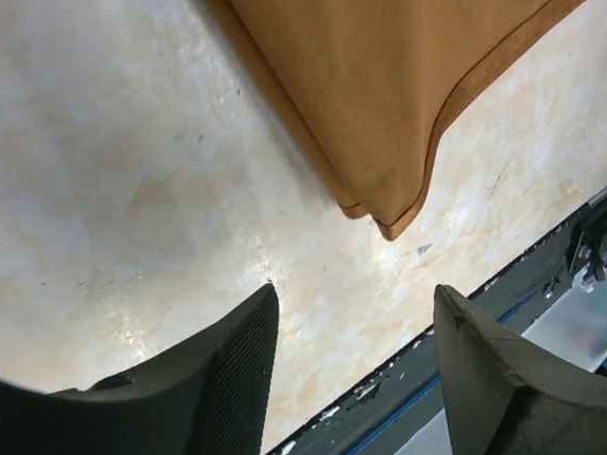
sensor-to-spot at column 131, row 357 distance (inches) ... 7
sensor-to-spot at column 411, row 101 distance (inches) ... 7
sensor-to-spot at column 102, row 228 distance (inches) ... 6
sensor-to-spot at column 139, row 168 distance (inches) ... 5
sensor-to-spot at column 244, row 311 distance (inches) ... 5
